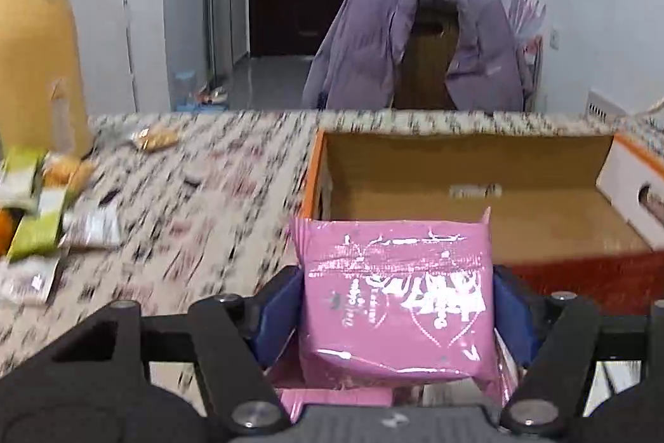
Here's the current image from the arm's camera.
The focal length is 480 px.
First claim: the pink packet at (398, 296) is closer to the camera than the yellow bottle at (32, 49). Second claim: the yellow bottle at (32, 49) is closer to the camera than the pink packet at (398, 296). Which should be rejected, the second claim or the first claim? The second claim.
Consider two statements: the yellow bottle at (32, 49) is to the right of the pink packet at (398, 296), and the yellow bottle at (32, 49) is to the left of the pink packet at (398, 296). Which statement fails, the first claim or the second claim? The first claim.
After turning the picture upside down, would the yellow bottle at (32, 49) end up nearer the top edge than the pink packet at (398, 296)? No.
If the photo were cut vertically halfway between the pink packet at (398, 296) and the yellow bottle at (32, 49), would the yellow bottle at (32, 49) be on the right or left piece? Left.
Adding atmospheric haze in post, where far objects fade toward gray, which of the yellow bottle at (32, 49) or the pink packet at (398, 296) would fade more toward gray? The yellow bottle.
